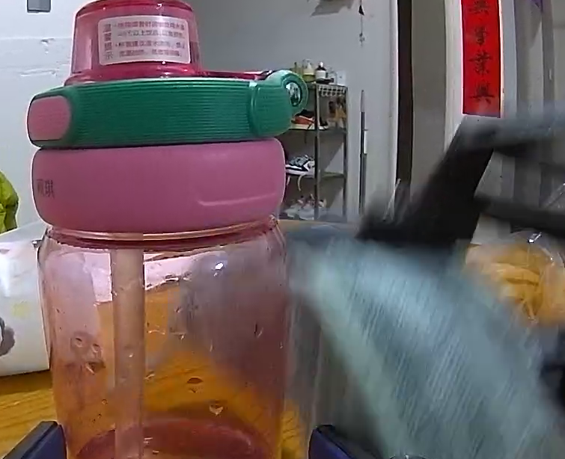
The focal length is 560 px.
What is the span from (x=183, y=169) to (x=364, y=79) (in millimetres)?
3037

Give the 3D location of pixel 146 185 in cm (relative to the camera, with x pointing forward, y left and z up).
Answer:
(11.4, 2.8, 0.9)

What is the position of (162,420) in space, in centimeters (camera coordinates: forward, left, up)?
(11.1, 2.5, -4.0)

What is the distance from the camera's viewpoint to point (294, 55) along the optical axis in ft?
10.591

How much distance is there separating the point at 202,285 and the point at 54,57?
1.788 meters

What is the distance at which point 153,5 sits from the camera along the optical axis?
121 mm

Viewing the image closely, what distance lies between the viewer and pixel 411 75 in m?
2.847

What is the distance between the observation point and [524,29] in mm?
3038

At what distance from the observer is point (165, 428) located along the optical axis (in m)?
0.112

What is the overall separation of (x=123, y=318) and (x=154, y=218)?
0.022 metres

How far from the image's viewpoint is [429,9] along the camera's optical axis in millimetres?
2709

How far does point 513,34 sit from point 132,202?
3005mm

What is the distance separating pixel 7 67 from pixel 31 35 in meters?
0.138

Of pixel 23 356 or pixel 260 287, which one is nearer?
pixel 260 287

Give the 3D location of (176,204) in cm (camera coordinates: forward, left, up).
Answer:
(11.6, 2.2, 0.5)

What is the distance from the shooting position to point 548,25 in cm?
340.1

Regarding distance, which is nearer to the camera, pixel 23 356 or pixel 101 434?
pixel 101 434

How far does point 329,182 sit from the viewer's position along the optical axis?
3.199m

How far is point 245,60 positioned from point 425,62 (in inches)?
47.08

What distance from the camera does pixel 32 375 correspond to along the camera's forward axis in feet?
1.057
